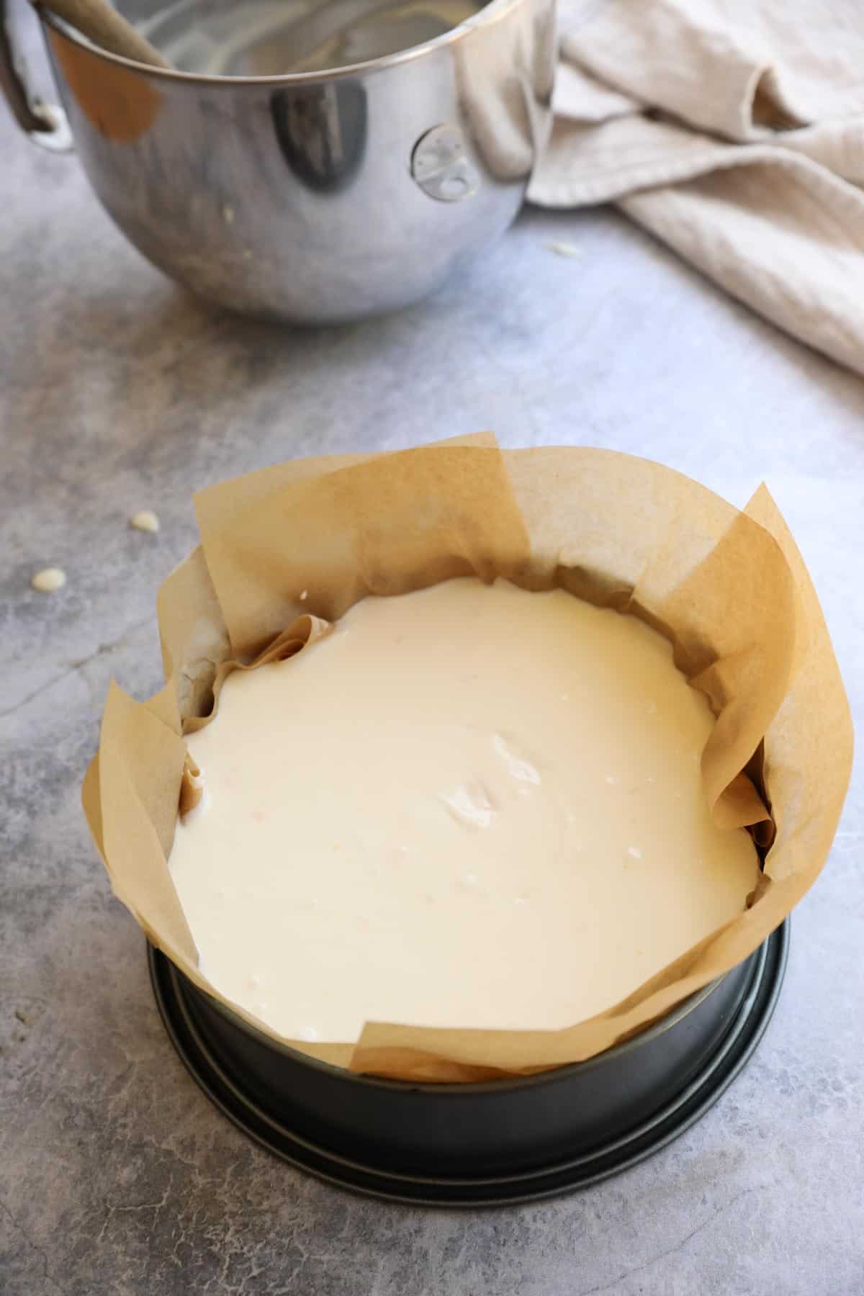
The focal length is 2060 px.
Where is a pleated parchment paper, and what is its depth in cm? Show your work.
Pixel: (523, 544)
Edges: (114, 685), (839, 685)
Size in the image = 839 − 114 = 725 px
Real size ≈ 25.1 cm
Distance from the camera = focal length × real size / size in the image = 2060 × 25.1 / 725 = 71.3 cm
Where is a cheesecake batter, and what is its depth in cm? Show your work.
Pixel: (455, 816)
Edges: (175, 874), (698, 770)
Size in the image = √((698 − 175)² + (874 − 770)²) = 533 px
Real size ≈ 17.8 cm
Distance from the camera = focal length × real size / size in the image = 2060 × 17.8 / 533 = 68.8 cm
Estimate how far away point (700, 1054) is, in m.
0.664
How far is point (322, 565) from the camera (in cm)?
74.9
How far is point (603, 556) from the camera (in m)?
0.741
